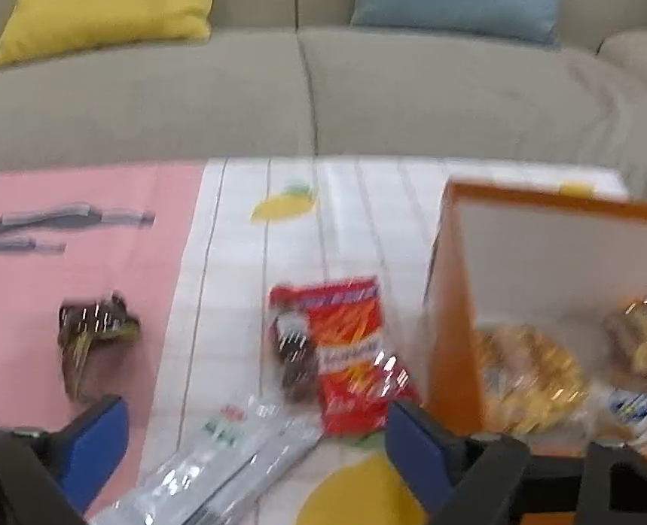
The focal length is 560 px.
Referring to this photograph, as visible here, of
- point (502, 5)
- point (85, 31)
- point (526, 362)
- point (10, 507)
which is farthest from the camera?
point (502, 5)

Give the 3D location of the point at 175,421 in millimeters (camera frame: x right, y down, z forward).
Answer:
(-90, 99, 332)

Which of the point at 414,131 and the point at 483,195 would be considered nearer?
the point at 483,195

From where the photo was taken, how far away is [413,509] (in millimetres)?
288

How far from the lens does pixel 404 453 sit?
122 mm

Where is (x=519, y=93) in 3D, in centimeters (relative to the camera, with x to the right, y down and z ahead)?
(30.0, -25.4, 79.5)

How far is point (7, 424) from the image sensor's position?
31.4 centimetres

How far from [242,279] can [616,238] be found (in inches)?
11.29

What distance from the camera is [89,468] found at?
0.102 meters

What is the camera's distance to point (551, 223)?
36.1 centimetres

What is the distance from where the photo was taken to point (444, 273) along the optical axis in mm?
337

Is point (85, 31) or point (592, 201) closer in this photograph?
point (592, 201)

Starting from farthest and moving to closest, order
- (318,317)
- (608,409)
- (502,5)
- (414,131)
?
(502,5)
(414,131)
(318,317)
(608,409)

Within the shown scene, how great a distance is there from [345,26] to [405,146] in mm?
623

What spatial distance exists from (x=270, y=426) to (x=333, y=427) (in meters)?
0.039

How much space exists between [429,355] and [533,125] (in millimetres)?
488

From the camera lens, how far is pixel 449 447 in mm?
100

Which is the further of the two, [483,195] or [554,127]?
[554,127]

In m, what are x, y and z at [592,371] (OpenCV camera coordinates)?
(0.196, 0.077, 0.371)

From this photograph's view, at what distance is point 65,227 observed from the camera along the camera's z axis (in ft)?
1.640

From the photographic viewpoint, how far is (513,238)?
0.371 metres

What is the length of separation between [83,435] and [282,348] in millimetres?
256

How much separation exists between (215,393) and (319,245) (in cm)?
18.0
